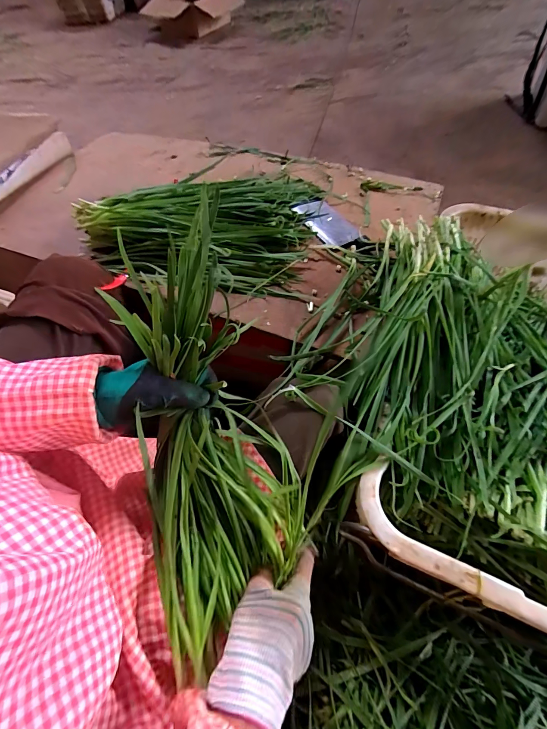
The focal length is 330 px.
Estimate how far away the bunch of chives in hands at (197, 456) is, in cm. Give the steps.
Endpoints: (117, 234), (203, 684)
True size ~ 44.1 cm
Size in the image = sqrt((203 - 117)**2 + (684 - 234)**2) = 458 px
Depth = focal length * true size / size in the image = 330 * 44.1 / 458 = 31.8 cm
